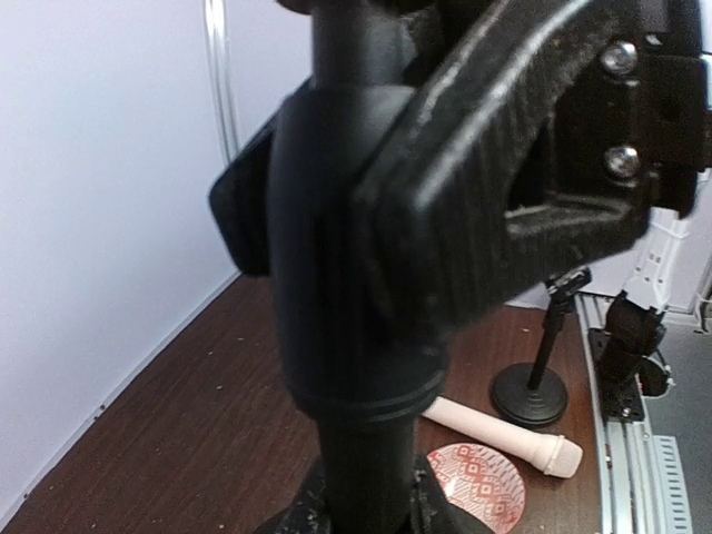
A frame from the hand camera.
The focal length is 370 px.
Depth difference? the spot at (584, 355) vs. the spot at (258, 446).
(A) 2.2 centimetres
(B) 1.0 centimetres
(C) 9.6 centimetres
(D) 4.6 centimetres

C

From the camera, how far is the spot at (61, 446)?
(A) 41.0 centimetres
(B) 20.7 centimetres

A

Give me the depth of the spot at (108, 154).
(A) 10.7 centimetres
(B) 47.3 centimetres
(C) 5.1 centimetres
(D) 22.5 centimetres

B

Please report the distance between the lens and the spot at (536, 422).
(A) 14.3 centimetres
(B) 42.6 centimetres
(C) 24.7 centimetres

B

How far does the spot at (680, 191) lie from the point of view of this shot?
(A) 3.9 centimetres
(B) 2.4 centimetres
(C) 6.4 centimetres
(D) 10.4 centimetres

C

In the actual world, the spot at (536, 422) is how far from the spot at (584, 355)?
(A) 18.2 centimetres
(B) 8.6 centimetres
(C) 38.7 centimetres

A

